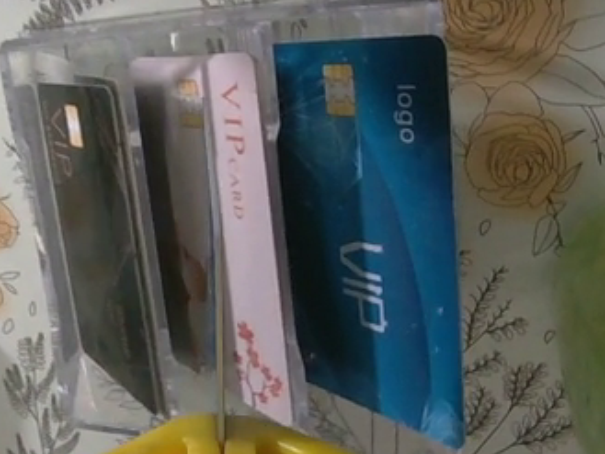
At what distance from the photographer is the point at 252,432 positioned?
0.09 m

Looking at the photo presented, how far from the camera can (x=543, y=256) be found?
8.32 inches

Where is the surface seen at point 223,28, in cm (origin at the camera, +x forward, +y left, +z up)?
(15.0, 1.7, 4.2)

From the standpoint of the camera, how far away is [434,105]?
0.14 meters

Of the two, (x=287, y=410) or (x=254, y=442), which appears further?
(x=287, y=410)

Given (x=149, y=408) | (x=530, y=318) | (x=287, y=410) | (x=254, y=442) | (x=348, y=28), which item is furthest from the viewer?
(x=530, y=318)

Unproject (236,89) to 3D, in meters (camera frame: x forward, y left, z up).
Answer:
(0.151, 0.014, 0.029)

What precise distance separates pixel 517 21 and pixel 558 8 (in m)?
0.01

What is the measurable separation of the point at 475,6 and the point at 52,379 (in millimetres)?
178

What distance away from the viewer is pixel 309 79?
156 millimetres

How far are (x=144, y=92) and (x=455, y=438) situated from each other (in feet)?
0.36

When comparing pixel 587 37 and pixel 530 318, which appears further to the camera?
pixel 530 318

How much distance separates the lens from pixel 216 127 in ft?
0.52

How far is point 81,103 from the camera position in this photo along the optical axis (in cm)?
17.5

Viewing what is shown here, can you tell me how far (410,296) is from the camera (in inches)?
6.06

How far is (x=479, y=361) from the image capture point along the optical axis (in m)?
0.22

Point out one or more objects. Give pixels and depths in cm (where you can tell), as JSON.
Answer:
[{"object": "clear box", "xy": [225, 39]}, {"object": "credit cards", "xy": [365, 221], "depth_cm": 15.7}]

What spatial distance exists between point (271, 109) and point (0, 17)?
107 mm
